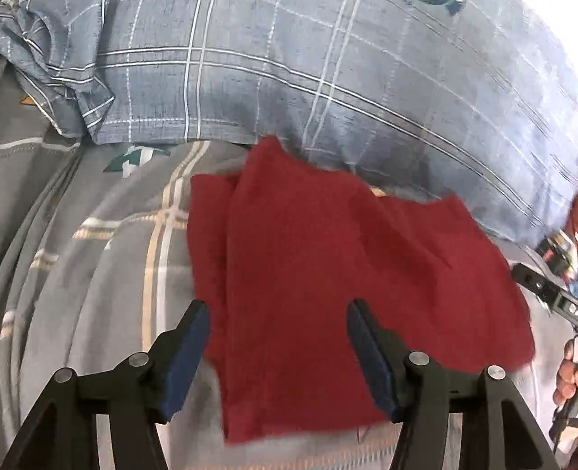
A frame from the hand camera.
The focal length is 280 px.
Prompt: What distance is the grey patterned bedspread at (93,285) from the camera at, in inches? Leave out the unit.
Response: 6.5

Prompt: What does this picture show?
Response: A dark red piece of clothing lies on a grey patterned bedspread, with blue denim-like fabric behind it and black gripper parts in the foreground.

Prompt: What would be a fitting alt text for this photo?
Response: A crumpled dark red garment on a grey bedspread, seen past black gripper jaws.

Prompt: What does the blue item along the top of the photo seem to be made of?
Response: Denim-like fabric

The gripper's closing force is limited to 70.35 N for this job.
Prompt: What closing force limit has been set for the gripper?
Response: The closing force limit is 70.35 N.

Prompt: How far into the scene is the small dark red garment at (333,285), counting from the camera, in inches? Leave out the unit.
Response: 8.5

